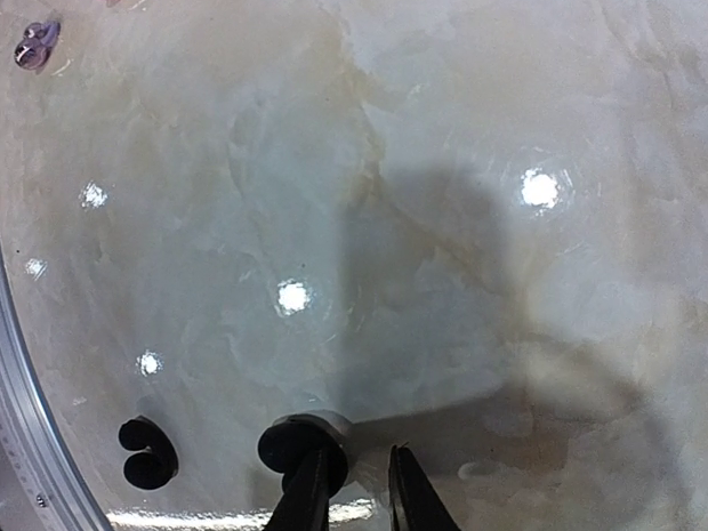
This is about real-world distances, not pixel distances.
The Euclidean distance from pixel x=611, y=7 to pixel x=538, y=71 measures 0.030 metres.
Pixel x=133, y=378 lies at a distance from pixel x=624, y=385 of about 0.157 metres.
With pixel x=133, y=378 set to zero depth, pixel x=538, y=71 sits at -0.050 metres.
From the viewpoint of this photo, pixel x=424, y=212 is 0.088 metres away.
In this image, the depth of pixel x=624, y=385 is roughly 0.075 metres.
